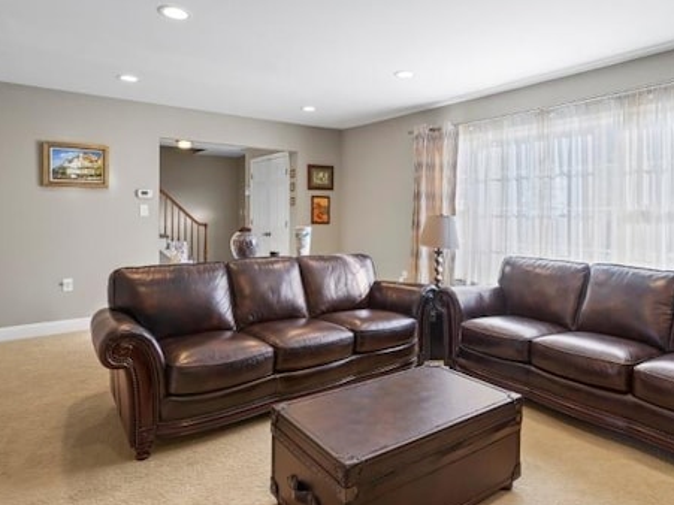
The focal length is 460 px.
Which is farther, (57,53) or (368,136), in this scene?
(368,136)

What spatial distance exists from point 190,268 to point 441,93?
3032 millimetres

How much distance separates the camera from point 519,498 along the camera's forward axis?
6.68 ft

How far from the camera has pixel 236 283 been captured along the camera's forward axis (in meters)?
3.38

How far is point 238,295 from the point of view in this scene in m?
3.36

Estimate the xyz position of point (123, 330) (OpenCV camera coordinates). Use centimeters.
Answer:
(-105, 39, 240)

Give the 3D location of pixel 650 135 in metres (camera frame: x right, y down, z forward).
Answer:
(2.37, -0.89, 3.28)

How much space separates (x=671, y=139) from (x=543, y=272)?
133cm

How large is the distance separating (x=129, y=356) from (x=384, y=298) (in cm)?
201

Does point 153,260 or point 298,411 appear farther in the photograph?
point 153,260

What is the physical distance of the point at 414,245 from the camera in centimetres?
527

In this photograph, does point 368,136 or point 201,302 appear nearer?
point 201,302

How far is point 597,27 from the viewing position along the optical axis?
9.39ft

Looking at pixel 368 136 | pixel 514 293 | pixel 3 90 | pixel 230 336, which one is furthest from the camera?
pixel 368 136

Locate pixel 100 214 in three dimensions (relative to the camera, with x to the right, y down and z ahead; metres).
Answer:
(-2.48, -0.41, 5.09)

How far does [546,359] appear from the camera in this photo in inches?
110

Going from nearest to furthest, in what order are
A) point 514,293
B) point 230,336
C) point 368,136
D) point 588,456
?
point 588,456
point 230,336
point 514,293
point 368,136

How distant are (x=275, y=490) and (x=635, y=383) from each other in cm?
191

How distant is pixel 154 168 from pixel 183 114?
722 mm

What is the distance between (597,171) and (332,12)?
2.48m

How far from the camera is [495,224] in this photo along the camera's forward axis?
4509 mm

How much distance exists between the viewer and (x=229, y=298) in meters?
3.32

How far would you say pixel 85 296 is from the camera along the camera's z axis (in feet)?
16.7
